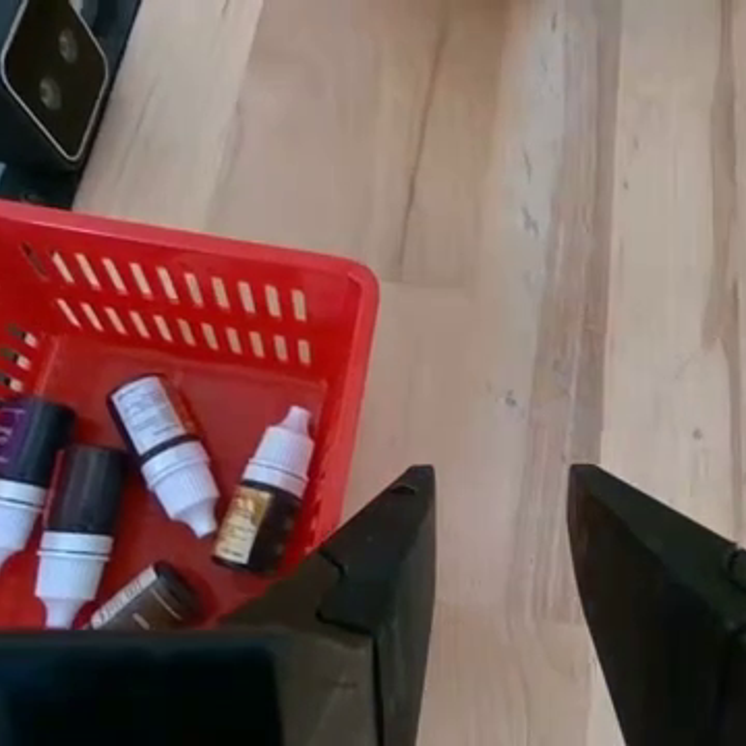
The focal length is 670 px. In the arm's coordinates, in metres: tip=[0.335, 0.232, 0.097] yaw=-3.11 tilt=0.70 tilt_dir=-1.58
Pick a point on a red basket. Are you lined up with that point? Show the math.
Red basket: at (38, 301)
Where the gripper would land if lowered straight down: (461, 548)
Offset right in the picture ≈ -0.122 m
Offset up in the picture ≈ 0.064 m
Picture right, in the arm's axes = (cos(yaw), sin(yaw)) = (cos(-3.11), sin(-3.11)) = (-1.000, -0.032)
Picture up, in the arm's axes = (-sin(yaw), cos(yaw)) = (0.032, -1.000)
Move = offset right × picture right + offset up × picture up = -0.122 × (-1.000, -0.032) + 0.064 × (0.032, -1.000) = (0.124, -0.060) m
Target = tip + move = (0.335, 0.232) + (0.124, -0.060) = (0.459, 0.172) m
Distance to move = √(0.124² + (-0.060)²) = 0.138 m
Lined up (within 0.02 m)? 0.138 ≥ 0.02, so no
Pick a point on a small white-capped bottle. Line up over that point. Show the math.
Small white-capped bottle: at (253, 535)
Where the gripper would land if lowered straight down: (461, 548)
Offset right in the picture ≈ -0.057 m
Offset up in the picture ≈ 0.000 m
Picture right, in the arm's axes = (cos(yaw), sin(yaw)) = (cos(-3.11), sin(-3.11)) = (-1.000, -0.032)
Picture up, in the arm's axes = (-sin(yaw), cos(yaw)) = (0.032, -1.000)
Move = offset right × picture right + offset up × picture up = -0.057 × (-1.000, -0.032) + 0.000 × (0.032, -1.000) = (0.057, 0.002) m
Target = tip + move = (0.335, 0.232) + (0.057, 0.002) = (0.392, 0.234) m
Distance to move = √(0.057² + 0.002²) = 0.057 m
Lined up before the move (within 0.02 m)? 0.057 ≥ 0.02, so no
